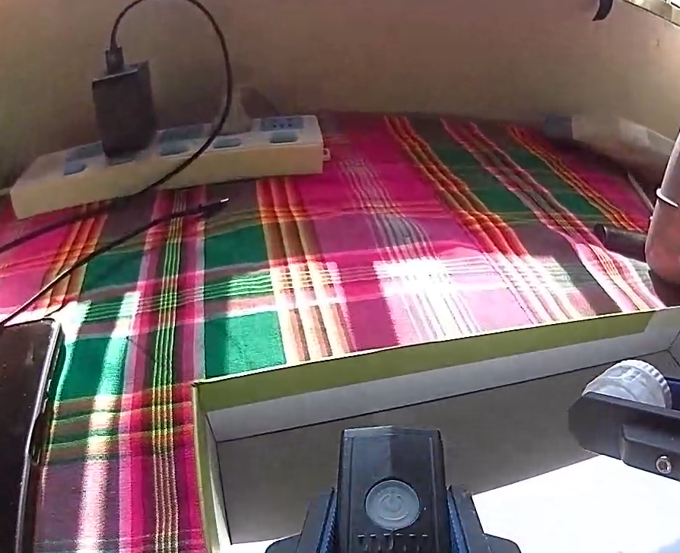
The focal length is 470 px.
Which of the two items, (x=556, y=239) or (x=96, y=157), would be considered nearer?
(x=556, y=239)

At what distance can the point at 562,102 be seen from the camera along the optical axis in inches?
19.48

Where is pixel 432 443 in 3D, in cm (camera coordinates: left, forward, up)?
(-2.3, 11.1, -4.2)

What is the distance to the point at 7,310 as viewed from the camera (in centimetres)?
23.0

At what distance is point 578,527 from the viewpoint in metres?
0.137

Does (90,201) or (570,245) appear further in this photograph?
(90,201)

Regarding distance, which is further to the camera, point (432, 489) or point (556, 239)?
point (556, 239)

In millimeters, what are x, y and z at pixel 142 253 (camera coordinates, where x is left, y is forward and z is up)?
(120, 269, 18)

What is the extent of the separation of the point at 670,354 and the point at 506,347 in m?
0.122

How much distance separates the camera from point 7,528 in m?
0.121

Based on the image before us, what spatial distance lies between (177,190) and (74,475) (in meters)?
0.229

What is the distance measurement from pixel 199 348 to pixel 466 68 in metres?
0.416

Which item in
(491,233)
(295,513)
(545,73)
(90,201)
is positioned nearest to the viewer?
(295,513)

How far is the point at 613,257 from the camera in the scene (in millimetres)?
288

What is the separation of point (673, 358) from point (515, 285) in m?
0.101

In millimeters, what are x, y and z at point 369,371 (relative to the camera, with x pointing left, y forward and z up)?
(-10, 164, -34)

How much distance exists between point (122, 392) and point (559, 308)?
226 millimetres

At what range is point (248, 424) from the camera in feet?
0.535

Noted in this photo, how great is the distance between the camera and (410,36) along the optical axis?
43.5cm

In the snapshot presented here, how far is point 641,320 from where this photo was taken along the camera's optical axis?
0.189m

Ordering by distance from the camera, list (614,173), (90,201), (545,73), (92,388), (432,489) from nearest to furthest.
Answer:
(432,489) < (92,388) < (90,201) < (614,173) < (545,73)

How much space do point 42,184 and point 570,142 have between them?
500 mm

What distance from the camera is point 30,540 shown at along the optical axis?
0.125 metres
